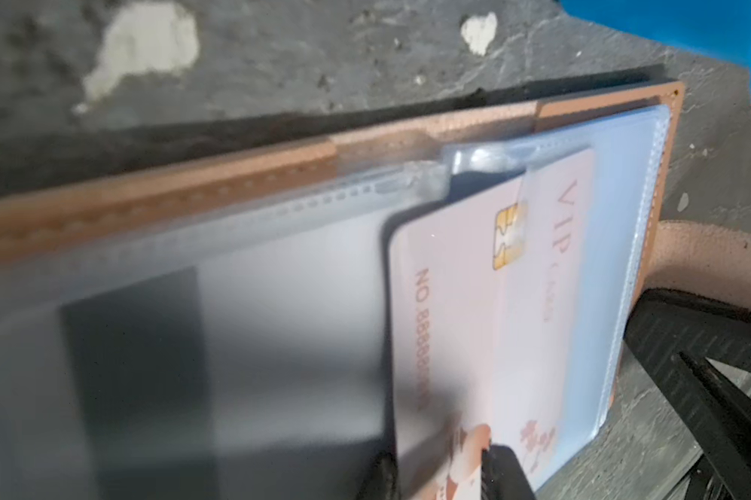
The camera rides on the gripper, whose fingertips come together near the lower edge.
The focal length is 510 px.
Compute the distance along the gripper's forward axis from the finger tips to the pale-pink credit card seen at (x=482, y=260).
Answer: about 2.0 centimeters
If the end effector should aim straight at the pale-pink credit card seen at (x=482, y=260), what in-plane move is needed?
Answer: 0.8 centimeters to the right; 3.5 centimeters up
